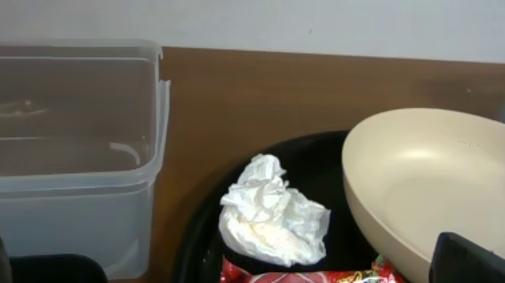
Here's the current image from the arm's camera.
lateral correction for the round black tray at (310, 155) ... right
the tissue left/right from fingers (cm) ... 3.2 to the right
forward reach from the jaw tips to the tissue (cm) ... 16.0
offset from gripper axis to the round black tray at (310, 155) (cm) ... 7.8 to the right / 15.1 down
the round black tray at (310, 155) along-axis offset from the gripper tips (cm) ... 27.7
